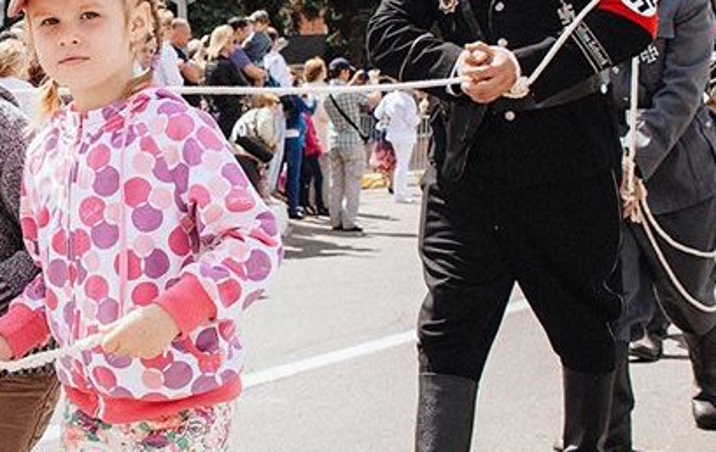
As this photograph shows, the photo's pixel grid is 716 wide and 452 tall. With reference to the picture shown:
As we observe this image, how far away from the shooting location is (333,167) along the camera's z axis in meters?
16.7

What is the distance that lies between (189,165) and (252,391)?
15.2 ft

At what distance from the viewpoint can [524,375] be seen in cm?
803

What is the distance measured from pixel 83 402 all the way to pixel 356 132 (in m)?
13.4

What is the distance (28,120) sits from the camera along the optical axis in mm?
3568

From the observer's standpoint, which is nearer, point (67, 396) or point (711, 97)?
point (67, 396)

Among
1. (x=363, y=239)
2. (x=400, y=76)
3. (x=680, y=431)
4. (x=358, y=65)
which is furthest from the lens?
(x=358, y=65)

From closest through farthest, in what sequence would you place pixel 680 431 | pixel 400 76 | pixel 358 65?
1. pixel 400 76
2. pixel 680 431
3. pixel 358 65

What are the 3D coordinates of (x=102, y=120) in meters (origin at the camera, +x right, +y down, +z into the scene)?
(-0.53, -0.22, 3.17)

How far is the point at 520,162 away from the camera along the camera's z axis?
15.8 feet

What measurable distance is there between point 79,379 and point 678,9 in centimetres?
372

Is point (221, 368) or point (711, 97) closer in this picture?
point (221, 368)

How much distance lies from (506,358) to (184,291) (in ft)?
19.0

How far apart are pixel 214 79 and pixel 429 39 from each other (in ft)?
34.5

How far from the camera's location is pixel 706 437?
6534 mm

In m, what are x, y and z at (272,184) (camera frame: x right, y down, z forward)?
(-0.96, -0.46, 17.08)

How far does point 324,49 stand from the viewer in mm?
44258

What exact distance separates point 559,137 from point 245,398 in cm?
311

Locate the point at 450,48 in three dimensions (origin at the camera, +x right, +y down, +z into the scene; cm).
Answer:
(29, -55, 477)

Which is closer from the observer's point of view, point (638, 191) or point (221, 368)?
point (221, 368)

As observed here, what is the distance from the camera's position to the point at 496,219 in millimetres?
4909

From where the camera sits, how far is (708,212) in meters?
6.72

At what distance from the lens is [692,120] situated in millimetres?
6413
